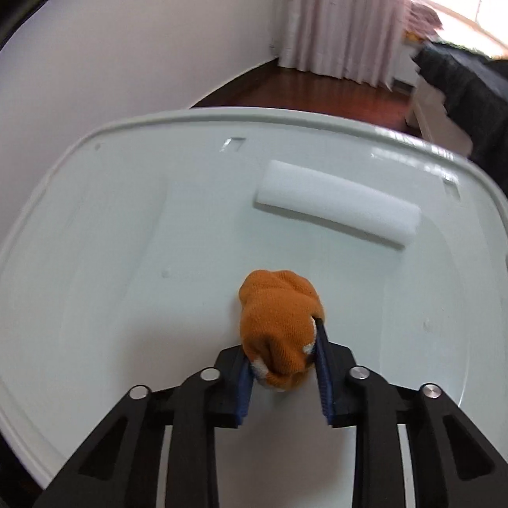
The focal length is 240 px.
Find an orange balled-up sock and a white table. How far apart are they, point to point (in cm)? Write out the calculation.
Orange balled-up sock: at (279, 328), depth ~ 9.4 cm
White table: at (88, 274), depth ~ 14.6 cm
Offset across the image ~ 15.8 cm
Depth offset = 14.6 - 9.4 = 5.2 cm
Straight-line distance = sqrt(offset across the image**2 + depth offset**2) = sqrt(15.8**2 + 5.2**2) = 16.6 cm
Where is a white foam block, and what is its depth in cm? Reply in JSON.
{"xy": [338, 207], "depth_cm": 16.0}
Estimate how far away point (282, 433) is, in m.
0.107
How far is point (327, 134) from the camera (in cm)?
22.9
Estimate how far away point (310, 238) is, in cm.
16.6
